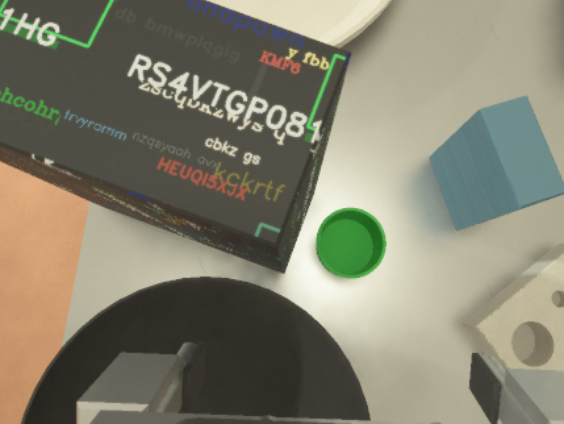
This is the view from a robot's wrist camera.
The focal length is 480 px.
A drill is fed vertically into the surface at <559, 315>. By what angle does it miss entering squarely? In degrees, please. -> about 1°
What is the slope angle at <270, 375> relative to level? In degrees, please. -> about 0°
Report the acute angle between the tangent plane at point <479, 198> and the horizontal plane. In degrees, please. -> about 90°
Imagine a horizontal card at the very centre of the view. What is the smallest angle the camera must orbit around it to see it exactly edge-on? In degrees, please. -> about 81°
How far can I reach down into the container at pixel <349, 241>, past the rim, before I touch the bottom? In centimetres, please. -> about 2.1cm
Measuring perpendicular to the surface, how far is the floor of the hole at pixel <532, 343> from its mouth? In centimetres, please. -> about 1.8cm
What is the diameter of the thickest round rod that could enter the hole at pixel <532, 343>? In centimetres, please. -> about 2.1cm
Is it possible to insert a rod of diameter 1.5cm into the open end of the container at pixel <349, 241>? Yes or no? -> yes
